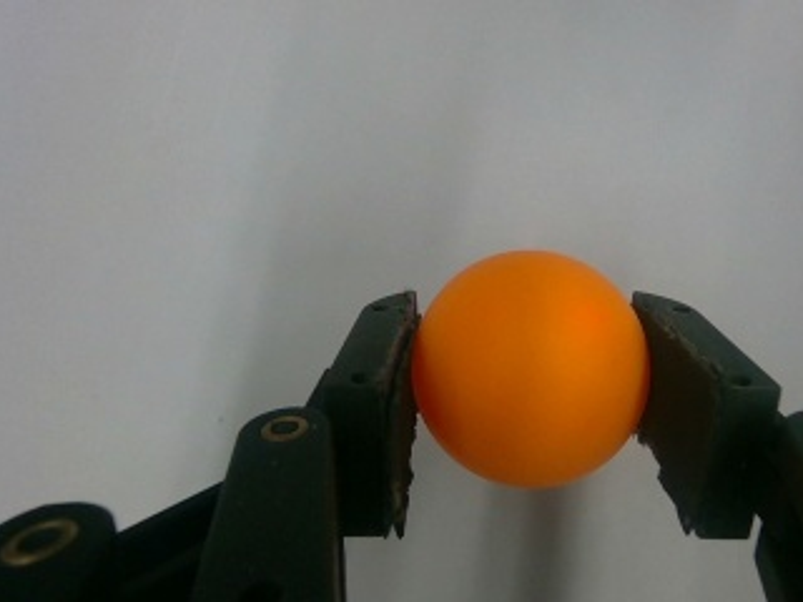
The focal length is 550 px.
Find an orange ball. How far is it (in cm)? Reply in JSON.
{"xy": [530, 369], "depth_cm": 7.2}
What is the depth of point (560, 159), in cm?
16.0
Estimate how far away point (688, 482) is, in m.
0.070
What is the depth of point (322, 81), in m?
0.176
